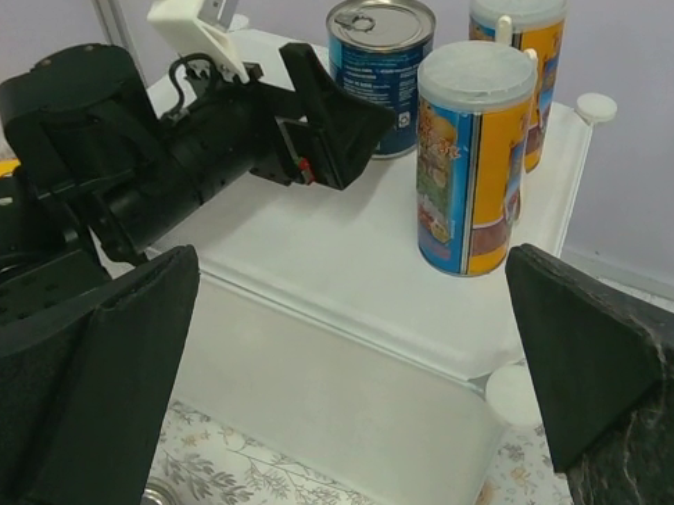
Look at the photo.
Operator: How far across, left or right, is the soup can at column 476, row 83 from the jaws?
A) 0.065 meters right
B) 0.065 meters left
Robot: A) 0.065 meters right
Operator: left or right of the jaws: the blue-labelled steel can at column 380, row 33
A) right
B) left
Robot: A) right
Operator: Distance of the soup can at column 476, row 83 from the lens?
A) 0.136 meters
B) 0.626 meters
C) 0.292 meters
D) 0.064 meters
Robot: C) 0.292 meters
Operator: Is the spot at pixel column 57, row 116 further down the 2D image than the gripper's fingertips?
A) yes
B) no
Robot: B) no
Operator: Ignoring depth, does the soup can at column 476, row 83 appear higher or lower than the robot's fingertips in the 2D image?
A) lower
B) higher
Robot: B) higher
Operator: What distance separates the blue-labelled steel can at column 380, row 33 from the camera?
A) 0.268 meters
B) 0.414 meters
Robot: B) 0.414 meters
